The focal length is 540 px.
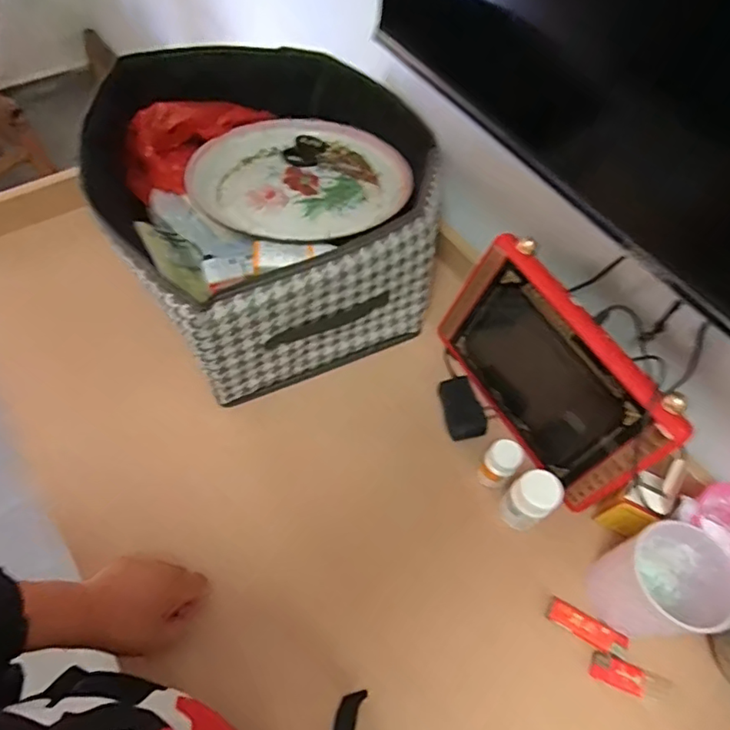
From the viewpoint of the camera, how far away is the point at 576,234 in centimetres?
78.1

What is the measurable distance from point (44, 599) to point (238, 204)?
498 millimetres

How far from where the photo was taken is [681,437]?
0.484m

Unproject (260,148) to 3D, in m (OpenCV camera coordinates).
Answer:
(-0.153, -0.316, 0.787)

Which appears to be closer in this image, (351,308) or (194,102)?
(351,308)

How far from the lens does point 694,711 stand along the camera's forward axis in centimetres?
50.7

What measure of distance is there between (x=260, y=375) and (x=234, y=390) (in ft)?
0.110

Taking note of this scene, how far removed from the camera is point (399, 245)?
22.93 inches

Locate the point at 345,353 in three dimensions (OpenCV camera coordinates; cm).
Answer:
(-2.4, -1.5, 66.9)

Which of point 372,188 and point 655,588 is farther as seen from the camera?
point 372,188

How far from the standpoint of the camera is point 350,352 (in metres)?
0.673

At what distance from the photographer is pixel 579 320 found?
543 mm

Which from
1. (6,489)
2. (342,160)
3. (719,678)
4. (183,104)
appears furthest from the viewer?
(6,489)

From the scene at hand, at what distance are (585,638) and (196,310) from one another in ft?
1.599

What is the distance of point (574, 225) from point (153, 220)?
600mm

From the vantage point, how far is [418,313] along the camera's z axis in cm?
68.1

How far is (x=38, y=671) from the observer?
41.8 centimetres

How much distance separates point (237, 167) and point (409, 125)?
0.249m

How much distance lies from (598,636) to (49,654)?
0.493 metres

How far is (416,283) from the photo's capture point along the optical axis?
2.113 feet

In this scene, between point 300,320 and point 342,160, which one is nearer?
point 300,320

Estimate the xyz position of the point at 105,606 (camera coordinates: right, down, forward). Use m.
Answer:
(-0.207, 0.193, 0.426)

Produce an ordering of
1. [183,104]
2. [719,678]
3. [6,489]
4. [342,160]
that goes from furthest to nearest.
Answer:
[6,489], [342,160], [183,104], [719,678]
